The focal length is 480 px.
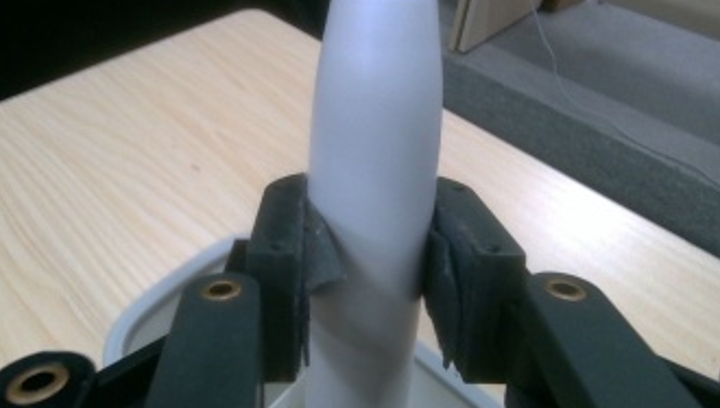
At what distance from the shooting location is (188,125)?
0.379m

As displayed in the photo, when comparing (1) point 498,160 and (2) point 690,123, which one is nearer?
(1) point 498,160

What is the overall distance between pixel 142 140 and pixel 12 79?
1.139 ft

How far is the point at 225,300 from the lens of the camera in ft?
0.217

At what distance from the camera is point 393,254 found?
0.298 feet

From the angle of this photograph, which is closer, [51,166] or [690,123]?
[51,166]

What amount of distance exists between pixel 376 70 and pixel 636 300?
29.8cm

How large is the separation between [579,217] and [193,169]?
283 mm

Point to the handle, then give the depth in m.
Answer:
(374, 182), 0.085 m

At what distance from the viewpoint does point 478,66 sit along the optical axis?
1.517 m

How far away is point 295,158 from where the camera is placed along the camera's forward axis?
0.365 meters

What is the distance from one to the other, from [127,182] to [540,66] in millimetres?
1492

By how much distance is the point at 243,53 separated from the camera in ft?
1.489

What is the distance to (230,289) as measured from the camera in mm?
70

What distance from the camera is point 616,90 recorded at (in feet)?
4.907

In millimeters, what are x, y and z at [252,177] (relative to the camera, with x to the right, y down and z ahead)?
(-81, -20, 347)

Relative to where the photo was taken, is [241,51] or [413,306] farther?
[241,51]

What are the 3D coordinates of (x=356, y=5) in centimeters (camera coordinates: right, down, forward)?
(-0.1, -3.3, 7.7)
